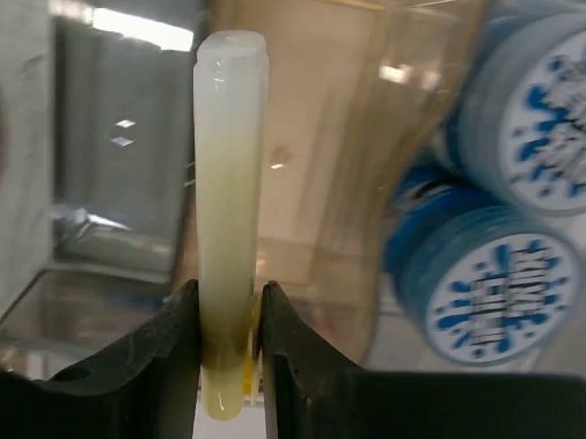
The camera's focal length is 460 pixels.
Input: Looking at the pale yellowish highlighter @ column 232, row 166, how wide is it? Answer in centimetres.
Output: 1.4cm, roughly.
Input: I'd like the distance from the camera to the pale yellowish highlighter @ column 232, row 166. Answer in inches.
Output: Close to 3.9in.
